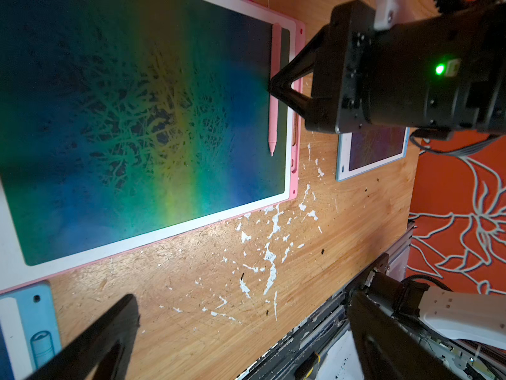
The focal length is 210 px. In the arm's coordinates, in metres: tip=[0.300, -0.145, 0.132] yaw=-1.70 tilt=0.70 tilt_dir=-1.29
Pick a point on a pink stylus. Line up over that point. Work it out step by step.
Pink stylus: at (275, 53)
Going straight down, the gripper lands at: (163, 226)
Gap right in the image ~ 0.122 m
Gap up in the image ~ 0.147 m
Image right, in the arm's axes = (cos(yaw), sin(yaw)) = (cos(-1.70), sin(-1.70)) = (-0.129, -0.992)
Image up, in the arm's axes = (-sin(yaw), cos(yaw)) = (0.992, -0.129)
Move = gap right * image right + gap up * image up = 0.122 * (-0.129, -0.992) + 0.147 * (0.992, -0.129) = (0.130, -0.140) m
Goal = tip + move = (0.300, -0.145) + (0.130, -0.140) = (0.430, -0.285) m
Length of the move = sqrt(0.130**2 + (-0.140)**2) = 0.191 m
Lined up already (within 0.02 m)? 0.191 >= 0.02, so no
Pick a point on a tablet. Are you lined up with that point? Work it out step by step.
Tablet: at (102, 104)
Going straight down, the gripper lands at: (163, 226)
Gap right in the image ~ -0.034 m
Gap up in the image ~ 0.088 m
Image right, in the arm's axes = (cos(yaw), sin(yaw)) = (cos(-1.70), sin(-1.70)) = (-0.129, -0.992)
Image up, in the arm's axes = (-sin(yaw), cos(yaw)) = (0.992, -0.129)
Move = gap right * image right + gap up * image up = -0.034 * (-0.129, -0.992) + 0.088 * (0.992, -0.129) = (0.092, 0.022) m
Goal = tip + move = (0.300, -0.145) + (0.092, 0.022) = (0.392, -0.123) m
Length of the move = sqrt(0.092**2 + 0.022**2) = 0.095 m
Lined up (within 0.02 m)? 0.095 >= 0.02, so no
